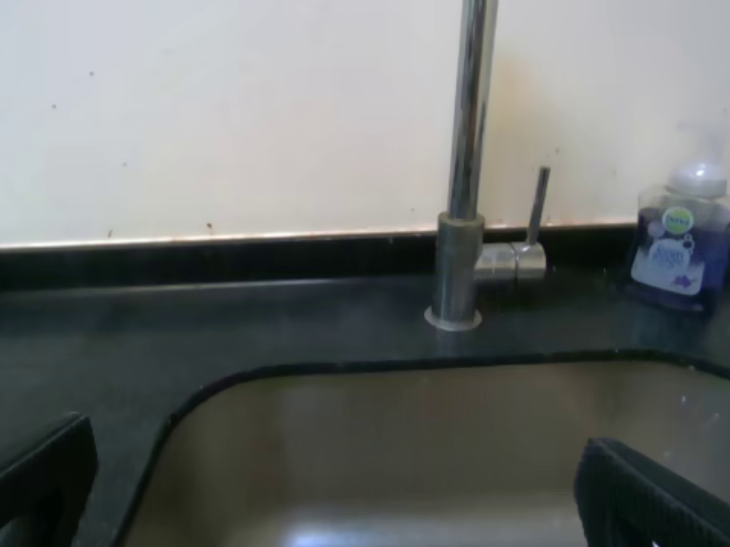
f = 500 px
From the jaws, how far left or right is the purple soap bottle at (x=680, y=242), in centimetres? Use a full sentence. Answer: Taken left-right from the claw, the purple soap bottle at (x=680, y=242) is located 27.4 centimetres to the right.
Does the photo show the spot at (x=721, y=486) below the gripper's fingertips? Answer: Yes.
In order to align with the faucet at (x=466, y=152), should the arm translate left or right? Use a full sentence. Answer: To line up with the faucet at (x=466, y=152), the gripper must shift right.
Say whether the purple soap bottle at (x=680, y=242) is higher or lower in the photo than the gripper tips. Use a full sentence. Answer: The purple soap bottle at (x=680, y=242) is higher in the photo.
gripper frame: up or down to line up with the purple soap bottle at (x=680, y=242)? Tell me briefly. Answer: It's down in the gripper's frame.
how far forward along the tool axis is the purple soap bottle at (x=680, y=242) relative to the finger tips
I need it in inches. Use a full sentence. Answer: Along the tool axis, the purple soap bottle at (x=680, y=242) sits beyond the tool tip by 11.8 inches.
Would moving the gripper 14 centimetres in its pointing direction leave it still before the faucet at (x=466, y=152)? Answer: yes
